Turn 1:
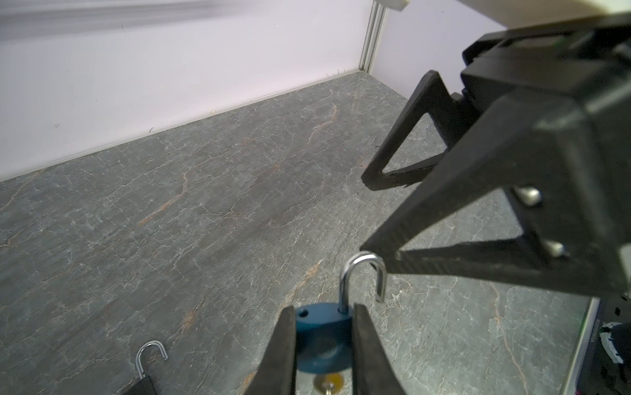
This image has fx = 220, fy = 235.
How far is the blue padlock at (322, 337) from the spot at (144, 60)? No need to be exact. ~54 cm
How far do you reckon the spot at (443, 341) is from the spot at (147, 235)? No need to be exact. ~44 cm
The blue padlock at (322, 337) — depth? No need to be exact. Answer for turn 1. ~7 cm
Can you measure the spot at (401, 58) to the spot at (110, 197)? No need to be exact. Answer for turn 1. ~77 cm
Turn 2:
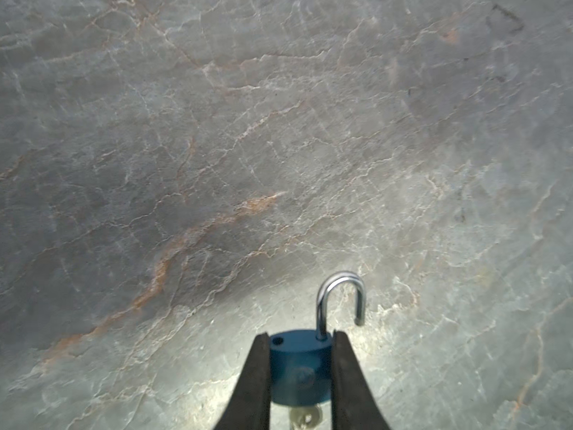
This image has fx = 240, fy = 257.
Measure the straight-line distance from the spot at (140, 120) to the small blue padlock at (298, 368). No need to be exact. ~18 cm
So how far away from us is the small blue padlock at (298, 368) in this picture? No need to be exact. ~8 cm
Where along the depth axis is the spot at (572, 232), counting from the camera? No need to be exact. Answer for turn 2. ~23 cm
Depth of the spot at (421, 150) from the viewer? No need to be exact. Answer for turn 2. ~21 cm
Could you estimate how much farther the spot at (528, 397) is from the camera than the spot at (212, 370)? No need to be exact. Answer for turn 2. ~4 cm
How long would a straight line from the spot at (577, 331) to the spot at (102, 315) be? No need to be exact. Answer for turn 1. ~64 cm
